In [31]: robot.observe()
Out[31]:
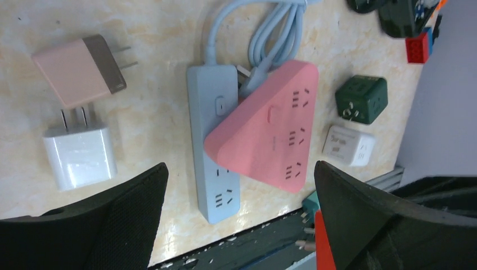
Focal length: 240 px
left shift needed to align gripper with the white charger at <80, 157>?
yep
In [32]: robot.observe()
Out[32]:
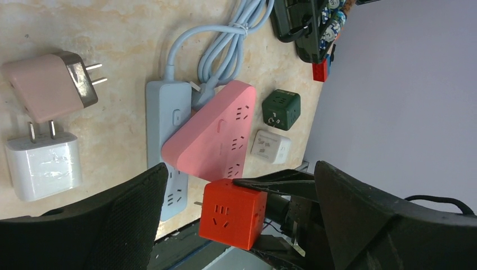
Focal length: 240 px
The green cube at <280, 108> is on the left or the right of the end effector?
right
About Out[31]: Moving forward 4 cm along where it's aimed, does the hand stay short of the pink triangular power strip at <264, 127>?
yep
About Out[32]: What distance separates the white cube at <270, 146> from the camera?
approximately 46.9 cm
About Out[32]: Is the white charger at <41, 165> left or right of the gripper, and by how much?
left 14.9 cm
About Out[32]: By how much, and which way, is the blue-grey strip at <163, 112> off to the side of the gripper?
left 8.3 cm
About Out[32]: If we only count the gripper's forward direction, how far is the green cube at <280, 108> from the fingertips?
approximately 24.9 cm
